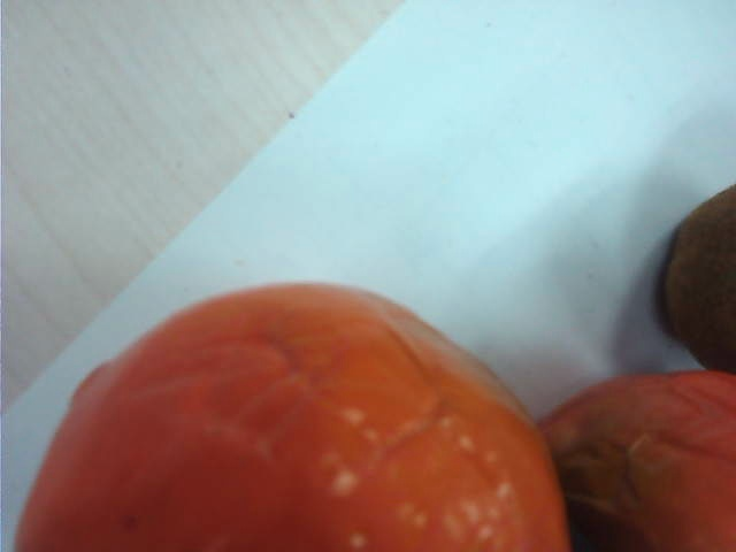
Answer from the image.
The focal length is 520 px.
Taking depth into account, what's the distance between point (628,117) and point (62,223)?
Looks like 14.4cm.

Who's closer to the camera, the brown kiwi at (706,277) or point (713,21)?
The brown kiwi at (706,277) is the nearer one.

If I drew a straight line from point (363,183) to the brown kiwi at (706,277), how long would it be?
Best guess: 9.1cm.

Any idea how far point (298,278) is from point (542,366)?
7.3cm

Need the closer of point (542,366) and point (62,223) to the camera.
Point (62,223), I think.

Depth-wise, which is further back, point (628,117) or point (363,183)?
The farther one is point (628,117).

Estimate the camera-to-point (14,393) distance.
Looks like 10.3cm.

